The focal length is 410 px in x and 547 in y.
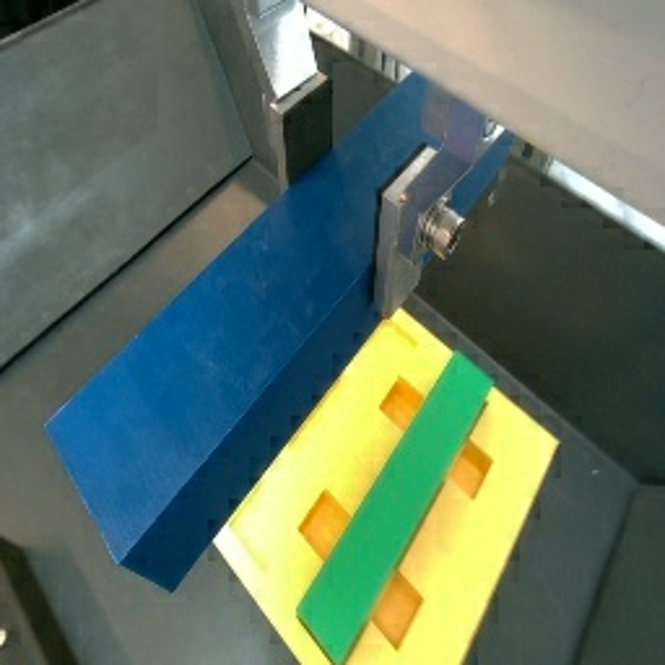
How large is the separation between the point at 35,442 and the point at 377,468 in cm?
33.7

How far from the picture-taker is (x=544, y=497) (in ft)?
1.224

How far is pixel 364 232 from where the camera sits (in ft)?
0.466

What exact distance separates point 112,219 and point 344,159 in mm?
420

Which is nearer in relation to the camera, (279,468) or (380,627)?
(380,627)

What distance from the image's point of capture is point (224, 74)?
21.74 inches

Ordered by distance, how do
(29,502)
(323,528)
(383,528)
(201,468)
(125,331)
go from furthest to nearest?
(125,331) > (29,502) > (323,528) > (383,528) > (201,468)

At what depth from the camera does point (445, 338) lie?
1.464ft

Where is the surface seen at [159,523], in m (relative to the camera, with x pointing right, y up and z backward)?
(-0.042, -0.036, -0.101)

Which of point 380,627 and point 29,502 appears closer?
point 380,627

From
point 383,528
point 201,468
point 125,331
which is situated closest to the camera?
point 201,468

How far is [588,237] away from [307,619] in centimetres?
28.8

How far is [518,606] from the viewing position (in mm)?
335

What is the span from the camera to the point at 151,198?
1.663 feet

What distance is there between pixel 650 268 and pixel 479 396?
13.5 centimetres

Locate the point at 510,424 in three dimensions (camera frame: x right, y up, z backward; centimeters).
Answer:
(15.9, -6.0, -34.6)

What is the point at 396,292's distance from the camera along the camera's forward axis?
0.448 ft

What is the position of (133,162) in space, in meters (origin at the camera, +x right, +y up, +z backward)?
(-0.236, 0.157, -0.497)

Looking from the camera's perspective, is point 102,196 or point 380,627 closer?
point 380,627

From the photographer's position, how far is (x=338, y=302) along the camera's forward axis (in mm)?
130

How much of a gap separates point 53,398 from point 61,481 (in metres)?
0.074

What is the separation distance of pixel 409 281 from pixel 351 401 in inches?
9.06

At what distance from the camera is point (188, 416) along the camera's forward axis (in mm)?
111
